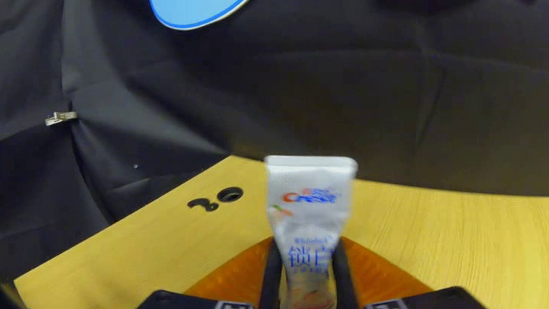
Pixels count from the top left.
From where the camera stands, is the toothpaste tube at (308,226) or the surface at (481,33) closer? The toothpaste tube at (308,226).
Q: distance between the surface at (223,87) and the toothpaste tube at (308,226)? ~36.3 centimetres.
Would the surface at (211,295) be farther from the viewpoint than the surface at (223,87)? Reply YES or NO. NO.
